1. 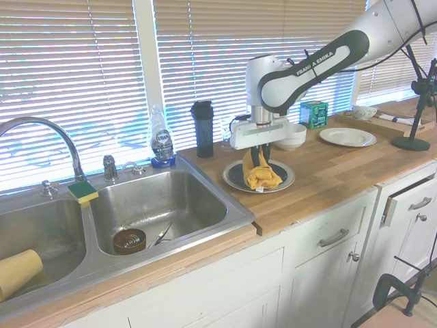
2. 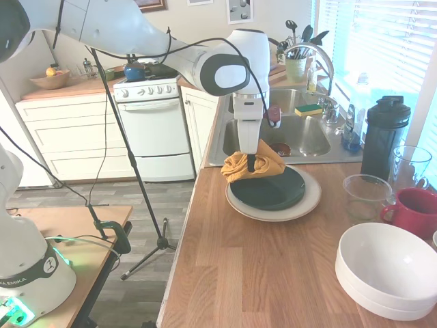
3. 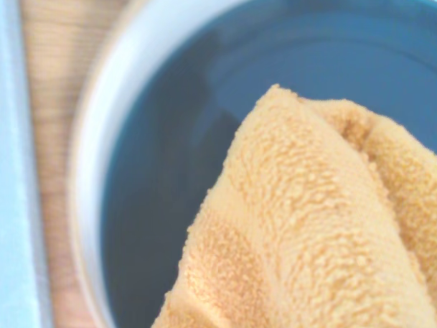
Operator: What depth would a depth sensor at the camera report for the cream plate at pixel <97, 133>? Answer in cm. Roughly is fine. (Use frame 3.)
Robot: 20 cm.
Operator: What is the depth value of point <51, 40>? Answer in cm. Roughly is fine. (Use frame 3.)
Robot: 20 cm.
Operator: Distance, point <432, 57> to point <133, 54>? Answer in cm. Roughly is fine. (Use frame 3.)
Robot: 14 cm.
